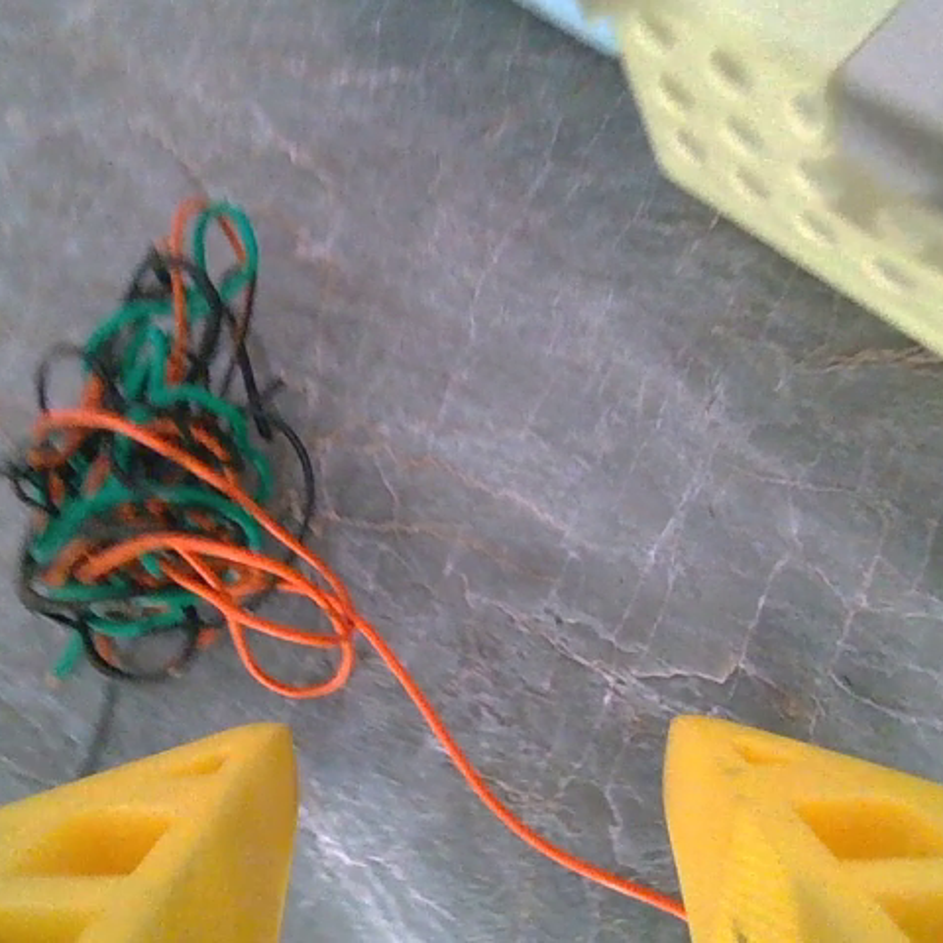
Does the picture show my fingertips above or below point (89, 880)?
above
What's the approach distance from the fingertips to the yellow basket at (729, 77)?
5.1 centimetres
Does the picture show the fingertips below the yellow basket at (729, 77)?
yes
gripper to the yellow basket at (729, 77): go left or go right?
right
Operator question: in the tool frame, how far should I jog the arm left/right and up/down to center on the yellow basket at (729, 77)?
3.5 centimetres right, 7.5 centimetres up
